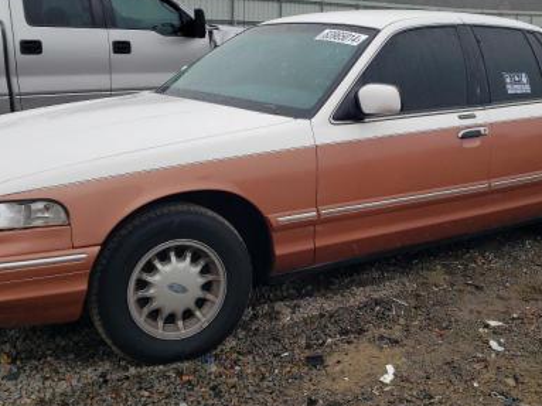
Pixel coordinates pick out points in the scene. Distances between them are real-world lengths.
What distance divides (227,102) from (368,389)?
164cm

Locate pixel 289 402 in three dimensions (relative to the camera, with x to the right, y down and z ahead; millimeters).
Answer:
(75, 815, 2779)

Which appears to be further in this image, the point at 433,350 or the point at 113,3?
the point at 113,3

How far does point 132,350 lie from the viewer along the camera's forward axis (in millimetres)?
2880

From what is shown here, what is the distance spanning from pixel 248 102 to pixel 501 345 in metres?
1.76

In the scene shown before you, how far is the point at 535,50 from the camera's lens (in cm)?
441

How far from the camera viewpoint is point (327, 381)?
9.62 feet

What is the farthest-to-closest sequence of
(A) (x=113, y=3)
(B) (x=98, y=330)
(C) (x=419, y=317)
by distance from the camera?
(A) (x=113, y=3) > (C) (x=419, y=317) > (B) (x=98, y=330)

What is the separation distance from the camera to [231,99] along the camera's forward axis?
3600 mm

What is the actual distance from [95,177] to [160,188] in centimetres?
28

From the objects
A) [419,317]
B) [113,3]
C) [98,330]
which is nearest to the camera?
[98,330]

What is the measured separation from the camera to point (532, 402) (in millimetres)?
2833

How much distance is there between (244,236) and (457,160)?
135cm

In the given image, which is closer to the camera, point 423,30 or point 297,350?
point 297,350

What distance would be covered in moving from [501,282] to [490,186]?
0.59 meters

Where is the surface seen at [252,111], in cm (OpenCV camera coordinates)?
(-9, -47, 338)

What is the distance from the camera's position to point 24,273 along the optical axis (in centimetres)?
257

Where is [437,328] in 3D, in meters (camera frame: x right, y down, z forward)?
(0.85, 0.64, 3.44)

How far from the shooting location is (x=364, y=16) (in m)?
3.97

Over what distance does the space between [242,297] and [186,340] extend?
0.32m

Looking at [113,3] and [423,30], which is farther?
[113,3]

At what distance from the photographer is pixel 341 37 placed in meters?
3.71

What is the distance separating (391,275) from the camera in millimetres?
4065
